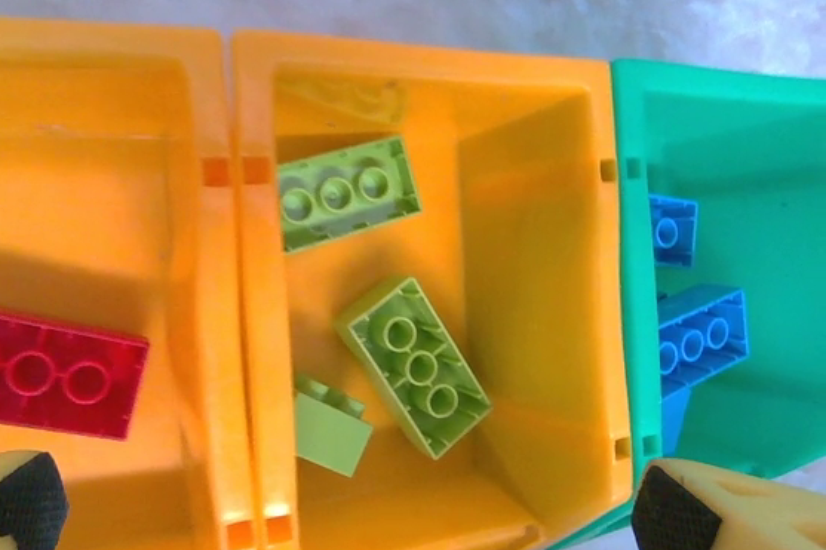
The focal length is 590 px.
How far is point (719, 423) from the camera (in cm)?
27.4
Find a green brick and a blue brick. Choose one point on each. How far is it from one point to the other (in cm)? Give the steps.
Green brick: pixel (346, 191), depth ≈ 22.2 cm
Blue brick: pixel (672, 214), depth ≈ 26.3 cm
Offset in the image plane ≈ 14.9 cm
Depth offset = 26.3 − 22.2 = 4.1 cm
Total distance = √(offset in the image plane² + depth offset²) = √(14.9² + 4.1²) = 15.5 cm
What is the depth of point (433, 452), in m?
0.22
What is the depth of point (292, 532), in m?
0.15
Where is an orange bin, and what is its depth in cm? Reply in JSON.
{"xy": [510, 243], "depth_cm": 22.1}
